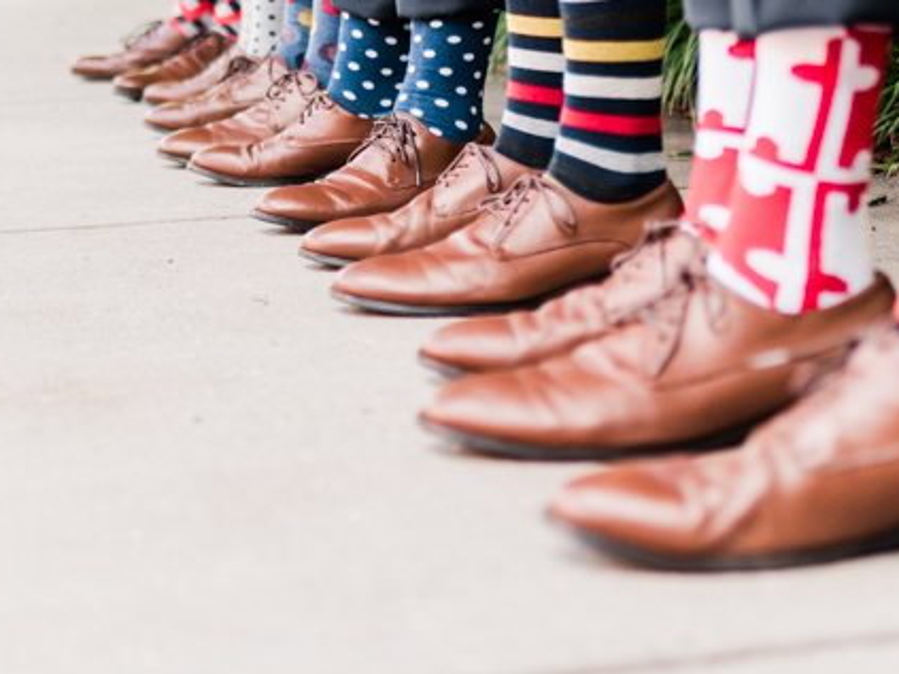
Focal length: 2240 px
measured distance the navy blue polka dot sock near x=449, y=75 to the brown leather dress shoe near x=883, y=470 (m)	0.78
